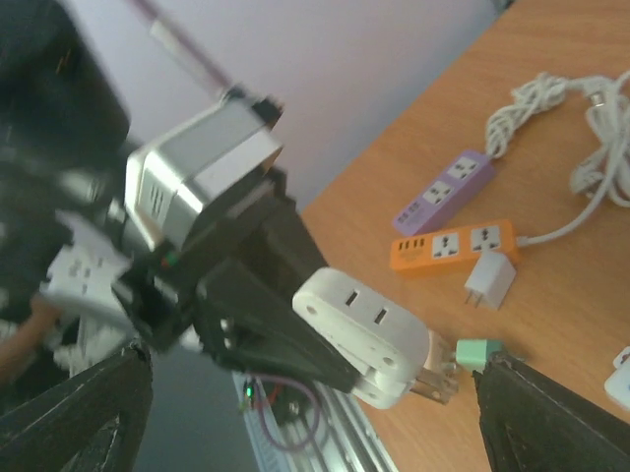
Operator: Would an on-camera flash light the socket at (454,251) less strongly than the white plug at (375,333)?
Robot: yes
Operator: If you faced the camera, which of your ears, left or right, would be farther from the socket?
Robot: right
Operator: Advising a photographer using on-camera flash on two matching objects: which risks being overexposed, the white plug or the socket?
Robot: the white plug
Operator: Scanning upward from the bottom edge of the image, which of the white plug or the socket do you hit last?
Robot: the socket
